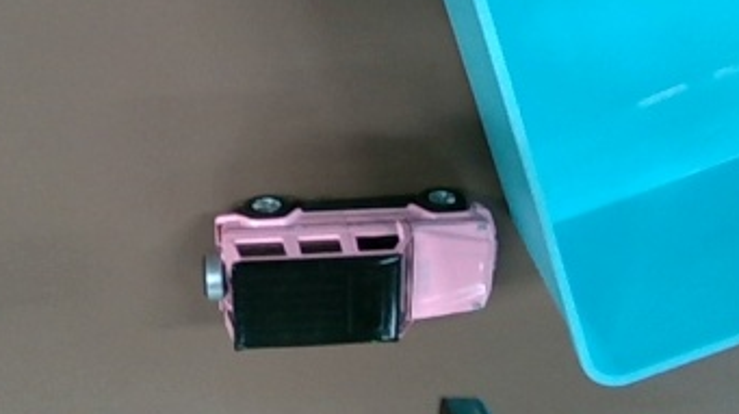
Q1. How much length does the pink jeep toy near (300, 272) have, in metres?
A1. Around 0.127 metres, longest side.

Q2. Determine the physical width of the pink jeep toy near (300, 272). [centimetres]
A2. It's about 6.2 centimetres across.

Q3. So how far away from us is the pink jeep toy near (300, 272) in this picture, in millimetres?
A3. It's 346 millimetres away.

